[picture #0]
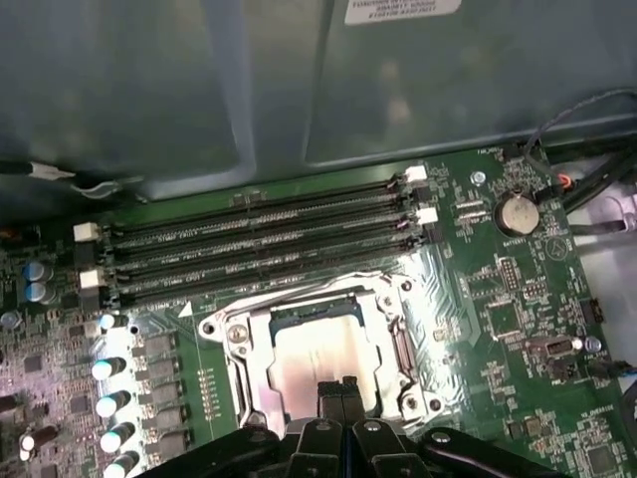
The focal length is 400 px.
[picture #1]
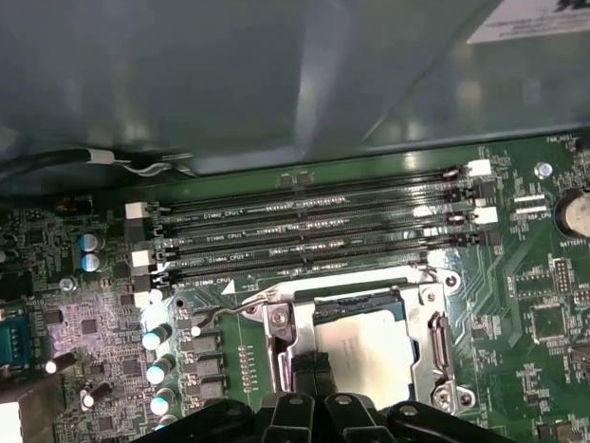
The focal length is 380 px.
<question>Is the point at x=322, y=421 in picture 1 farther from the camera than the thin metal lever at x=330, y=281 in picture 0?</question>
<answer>no</answer>
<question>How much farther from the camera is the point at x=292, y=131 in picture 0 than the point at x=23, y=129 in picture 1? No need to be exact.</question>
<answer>53 millimeters</answer>
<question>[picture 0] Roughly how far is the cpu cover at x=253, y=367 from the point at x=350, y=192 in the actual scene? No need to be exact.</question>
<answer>93 millimeters</answer>
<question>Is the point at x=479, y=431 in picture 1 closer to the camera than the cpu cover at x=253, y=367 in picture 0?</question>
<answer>yes</answer>
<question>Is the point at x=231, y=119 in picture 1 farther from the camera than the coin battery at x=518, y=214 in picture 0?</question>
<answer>no</answer>
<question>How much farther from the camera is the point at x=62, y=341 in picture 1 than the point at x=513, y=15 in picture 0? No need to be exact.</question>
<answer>61 millimeters</answer>
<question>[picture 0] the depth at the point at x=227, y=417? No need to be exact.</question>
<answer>172 millimeters</answer>
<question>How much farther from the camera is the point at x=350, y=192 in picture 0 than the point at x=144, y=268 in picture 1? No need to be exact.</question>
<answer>39 millimeters</answer>
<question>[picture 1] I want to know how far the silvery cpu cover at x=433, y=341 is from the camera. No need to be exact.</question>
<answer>171 millimeters</answer>
